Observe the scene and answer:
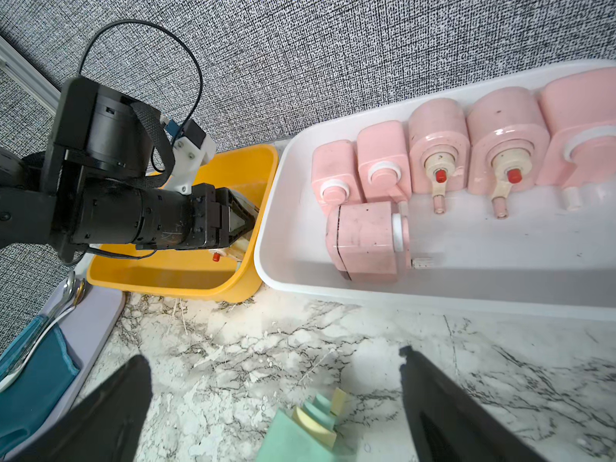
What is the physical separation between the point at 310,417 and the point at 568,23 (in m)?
0.525

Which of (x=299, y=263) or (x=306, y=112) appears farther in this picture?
(x=306, y=112)

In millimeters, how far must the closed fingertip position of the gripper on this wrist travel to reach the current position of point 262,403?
236

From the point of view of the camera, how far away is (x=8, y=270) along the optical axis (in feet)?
1.693

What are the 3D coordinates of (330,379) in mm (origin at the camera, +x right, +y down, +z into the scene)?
(21, 145, 280)

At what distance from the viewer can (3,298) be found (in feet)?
1.676

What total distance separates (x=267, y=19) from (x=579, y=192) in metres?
0.451

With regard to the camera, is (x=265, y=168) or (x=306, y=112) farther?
(x=306, y=112)

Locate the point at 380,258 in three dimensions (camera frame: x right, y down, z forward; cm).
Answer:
(6.8, 2.5, 26.3)

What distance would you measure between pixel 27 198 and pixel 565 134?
0.421m

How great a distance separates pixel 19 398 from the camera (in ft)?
1.326

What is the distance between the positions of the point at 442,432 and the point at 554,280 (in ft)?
0.842

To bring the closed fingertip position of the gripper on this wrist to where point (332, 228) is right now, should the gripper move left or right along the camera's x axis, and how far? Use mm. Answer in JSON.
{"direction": "right", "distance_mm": 36}

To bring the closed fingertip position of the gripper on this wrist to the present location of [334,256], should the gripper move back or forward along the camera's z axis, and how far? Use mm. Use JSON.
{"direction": "forward", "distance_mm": 179}

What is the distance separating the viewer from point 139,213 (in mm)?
209

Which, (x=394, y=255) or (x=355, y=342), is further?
(x=355, y=342)

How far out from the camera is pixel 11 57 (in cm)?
49.0

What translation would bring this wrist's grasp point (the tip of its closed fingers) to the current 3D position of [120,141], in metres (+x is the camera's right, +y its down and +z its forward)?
(-0.128, -0.111, 0.079)

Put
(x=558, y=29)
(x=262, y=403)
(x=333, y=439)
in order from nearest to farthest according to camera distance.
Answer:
(x=333, y=439) < (x=262, y=403) < (x=558, y=29)

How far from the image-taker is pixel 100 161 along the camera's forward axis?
0.566 ft

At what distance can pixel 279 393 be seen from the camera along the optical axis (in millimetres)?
288

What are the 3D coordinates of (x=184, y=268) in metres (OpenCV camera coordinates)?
(-0.225, 0.062, 0.442)

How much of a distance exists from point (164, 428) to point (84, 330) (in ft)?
0.944

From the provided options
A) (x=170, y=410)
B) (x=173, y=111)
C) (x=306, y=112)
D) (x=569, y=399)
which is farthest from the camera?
(x=173, y=111)

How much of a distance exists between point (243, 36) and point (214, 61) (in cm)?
8.0

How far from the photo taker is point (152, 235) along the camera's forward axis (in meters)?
0.223

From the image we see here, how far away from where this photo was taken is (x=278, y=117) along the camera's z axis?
0.544 meters
